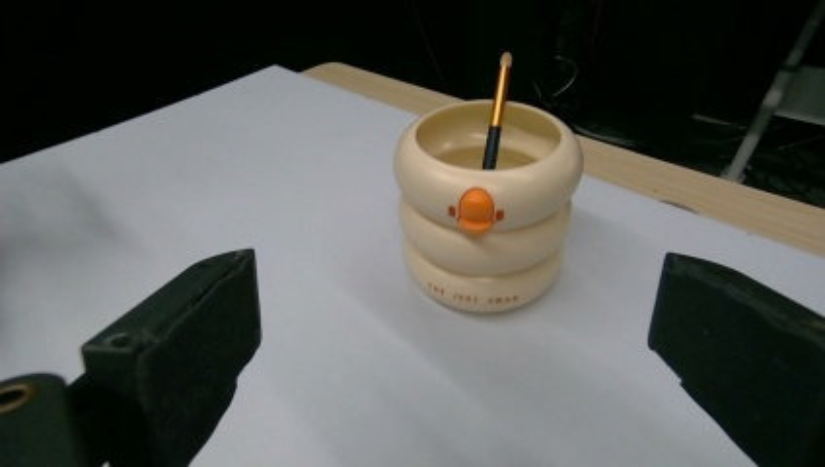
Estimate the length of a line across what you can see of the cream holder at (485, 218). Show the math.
Actual size ≈ 12.8 cm
Edge pixels: (487, 100), (487, 312)
Apparent size = 312 - 100 = 212 px
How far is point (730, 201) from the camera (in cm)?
35.7
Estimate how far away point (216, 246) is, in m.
0.33
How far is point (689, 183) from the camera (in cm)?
37.9
